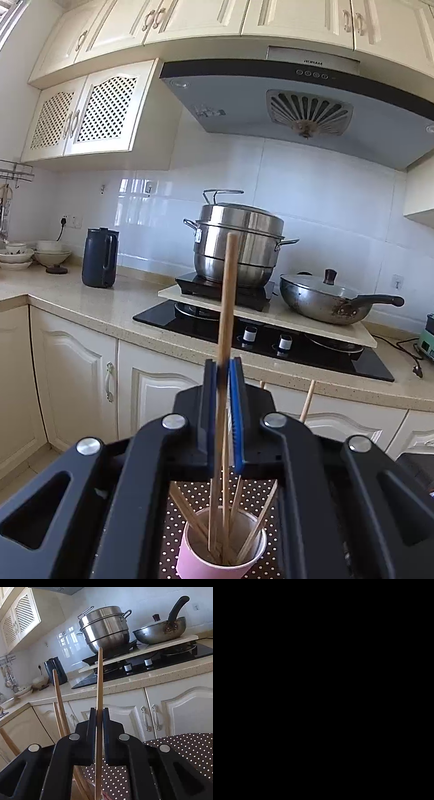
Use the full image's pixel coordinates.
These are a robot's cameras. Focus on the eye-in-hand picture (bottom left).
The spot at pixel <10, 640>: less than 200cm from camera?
Yep.
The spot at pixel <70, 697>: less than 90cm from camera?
Yep.
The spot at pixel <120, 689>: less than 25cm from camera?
Nope.
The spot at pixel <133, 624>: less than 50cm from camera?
Nope.
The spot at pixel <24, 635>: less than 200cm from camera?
Yep.
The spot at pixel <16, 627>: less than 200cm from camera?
Yep.
